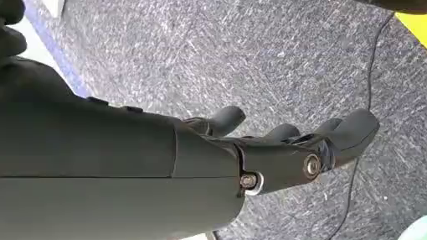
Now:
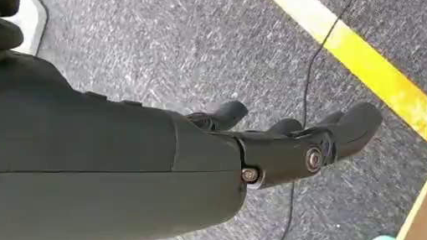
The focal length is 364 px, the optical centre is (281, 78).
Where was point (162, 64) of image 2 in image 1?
[202, 14]
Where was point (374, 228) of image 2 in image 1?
[425, 205]
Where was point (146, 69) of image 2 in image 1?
[183, 18]
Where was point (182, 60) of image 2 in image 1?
[223, 11]
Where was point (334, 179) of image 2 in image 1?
[387, 152]
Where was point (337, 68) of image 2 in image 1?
[404, 36]
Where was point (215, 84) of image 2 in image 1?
[260, 41]
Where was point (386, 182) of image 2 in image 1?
out of view
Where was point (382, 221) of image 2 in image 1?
out of view
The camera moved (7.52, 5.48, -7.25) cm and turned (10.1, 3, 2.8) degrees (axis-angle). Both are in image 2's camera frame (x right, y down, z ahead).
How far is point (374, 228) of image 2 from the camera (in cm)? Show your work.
Match in image 1: (425, 205)
Lens distortion: small
Corrected for the turn = (425, 205) rotated by (-10.1, -3, -2.8) degrees = (422, 271)
Shift in x = 422 - 374 = 48 px
Pixels from centre = 422 - 281 = 141 px
Depth = (focal length · move right - pixels from centre · move ahead) / shift = (364 · 7.52 - 141 · (-7.25)) / 48 = (2737.28 - (-1022.25)) / 48 = 3759.53 / 48 = 78.3 cm
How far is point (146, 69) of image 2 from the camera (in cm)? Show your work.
Match in image 1: (183, 18)
Lens distortion: small
Corrected for the turn = (183, 18) rotated by (-10.1, -3, -2.8) degrees = (162, 88)
Shift in y = 88 - 69 = 19 px
Pixels from centre = 88 - 78 = 10 px
Depth = (focal length · move down - pixels from centre · move ahead) / shift = (364 · 5.48 - 10 · (-7.25)) / 19 = (1994.72 - (-72.5)) / 19 = 2067.22 / 19 = 108.8 cm
